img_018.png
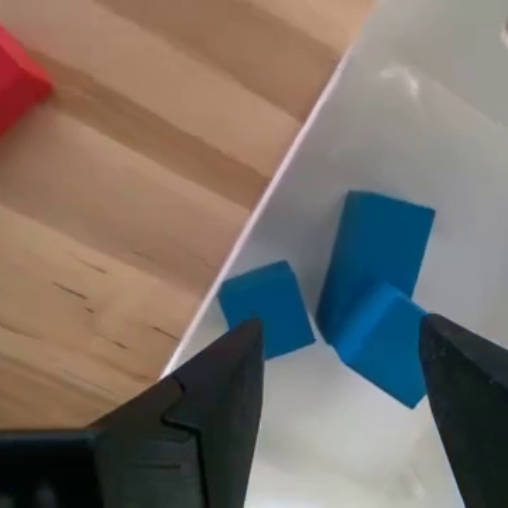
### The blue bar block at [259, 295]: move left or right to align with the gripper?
right

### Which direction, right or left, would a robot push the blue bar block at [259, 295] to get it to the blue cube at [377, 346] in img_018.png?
right

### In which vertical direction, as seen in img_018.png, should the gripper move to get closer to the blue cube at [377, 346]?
down

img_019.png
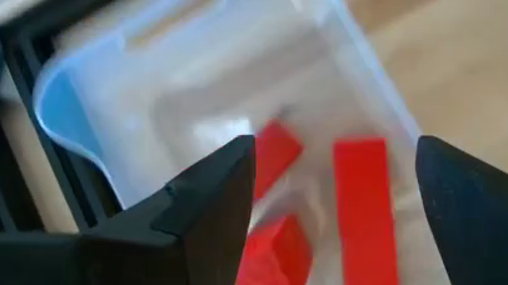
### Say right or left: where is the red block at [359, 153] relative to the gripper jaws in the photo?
right

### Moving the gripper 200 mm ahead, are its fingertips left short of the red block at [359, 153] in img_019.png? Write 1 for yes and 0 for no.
0

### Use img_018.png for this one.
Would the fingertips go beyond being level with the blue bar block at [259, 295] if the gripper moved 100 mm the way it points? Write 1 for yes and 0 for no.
1

